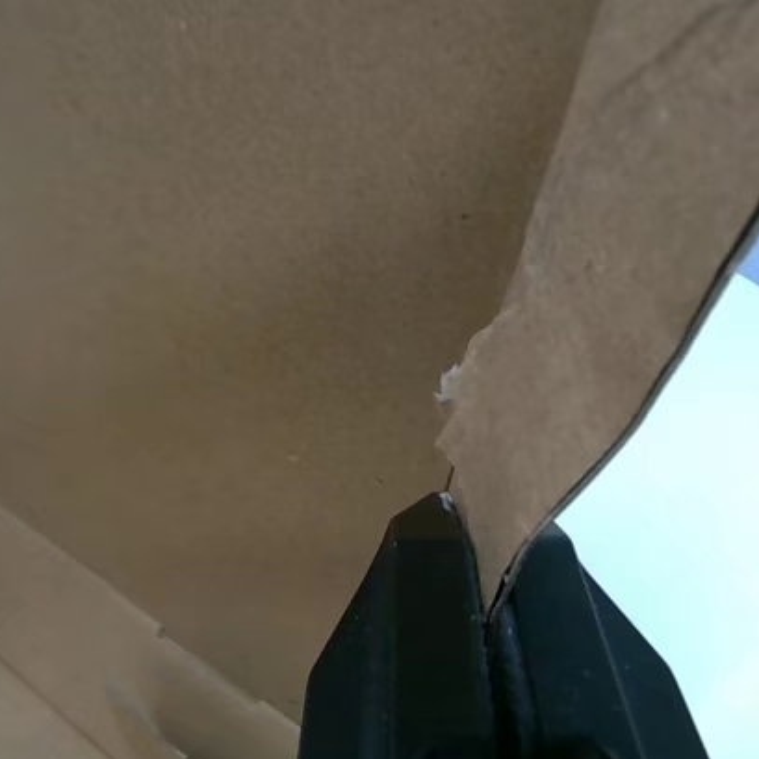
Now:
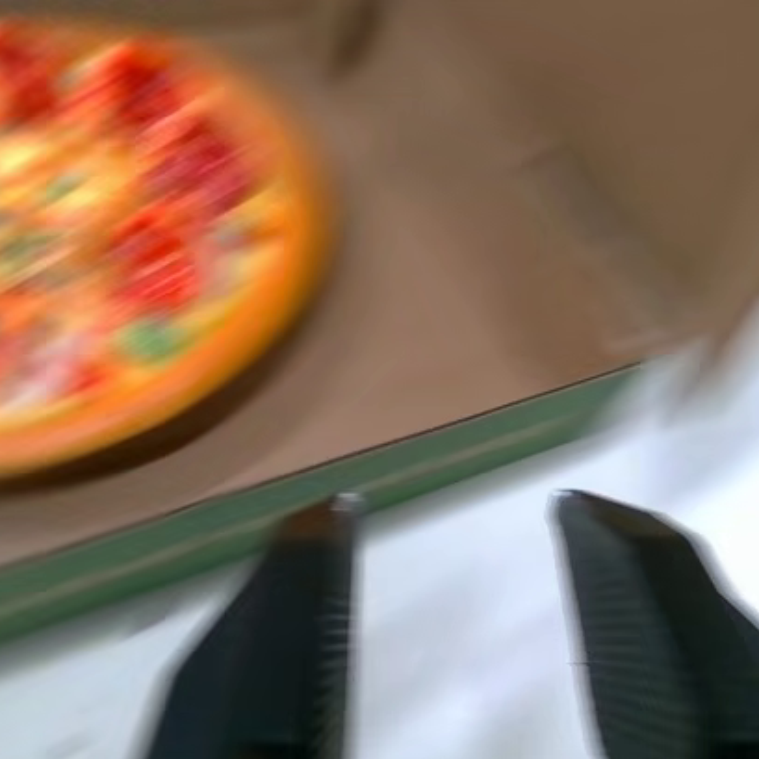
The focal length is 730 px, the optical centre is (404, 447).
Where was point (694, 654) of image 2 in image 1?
on the gripper
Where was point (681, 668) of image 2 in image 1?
on the gripper
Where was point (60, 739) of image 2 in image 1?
out of view
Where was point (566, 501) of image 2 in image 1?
on the gripper
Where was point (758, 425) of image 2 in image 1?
out of view
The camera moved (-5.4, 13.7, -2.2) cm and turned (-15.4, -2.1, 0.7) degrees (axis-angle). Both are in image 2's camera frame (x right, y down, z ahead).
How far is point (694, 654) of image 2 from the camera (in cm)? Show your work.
Same point in image 1: it moves with the camera, so can't triangulate
Estimated depth ≈ 6.5 cm
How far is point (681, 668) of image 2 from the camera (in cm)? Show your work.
Same point in image 1: it moves with the camera, so can't triangulate
Estimated depth ≈ 6.5 cm
